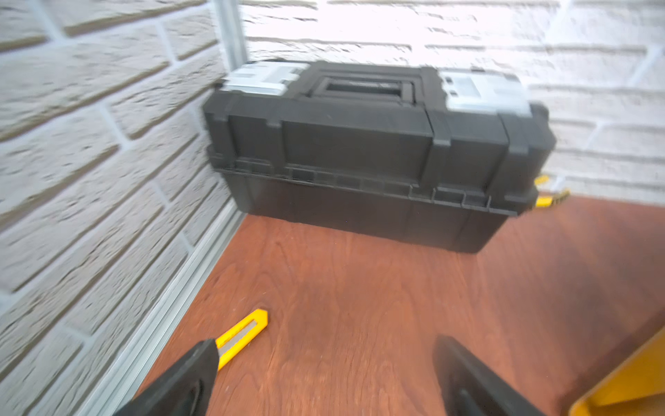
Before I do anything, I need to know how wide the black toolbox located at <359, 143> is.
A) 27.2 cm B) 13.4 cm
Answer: A
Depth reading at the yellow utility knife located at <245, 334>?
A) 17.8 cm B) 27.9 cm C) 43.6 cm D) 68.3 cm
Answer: B
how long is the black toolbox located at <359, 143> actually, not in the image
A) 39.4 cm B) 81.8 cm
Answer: A
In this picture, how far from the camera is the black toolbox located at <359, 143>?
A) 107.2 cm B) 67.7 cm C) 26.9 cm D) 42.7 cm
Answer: C
